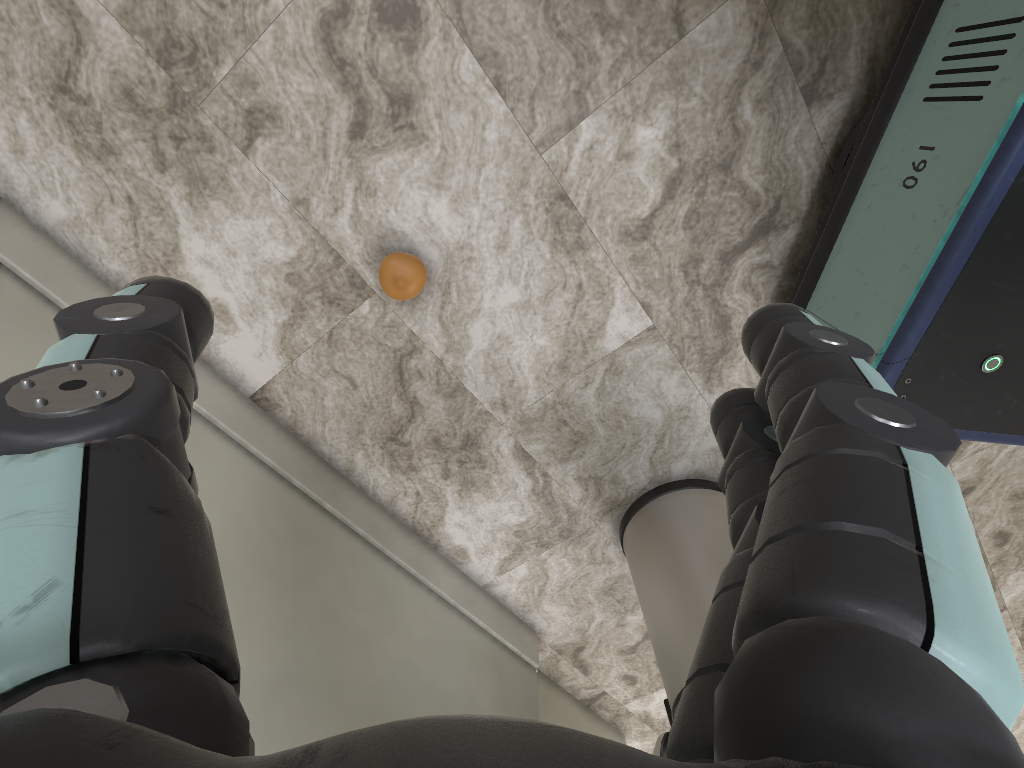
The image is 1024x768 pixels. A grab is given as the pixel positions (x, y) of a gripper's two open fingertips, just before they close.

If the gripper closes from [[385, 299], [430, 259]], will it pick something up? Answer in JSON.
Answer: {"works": true}

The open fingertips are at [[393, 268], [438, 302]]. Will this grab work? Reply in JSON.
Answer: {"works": false, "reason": "finger_hits_object"}

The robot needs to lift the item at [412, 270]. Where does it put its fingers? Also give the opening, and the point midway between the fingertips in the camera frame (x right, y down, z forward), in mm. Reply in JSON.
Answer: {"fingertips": [[375, 259], [429, 290]], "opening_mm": 84, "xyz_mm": [-153, -152, 686]}

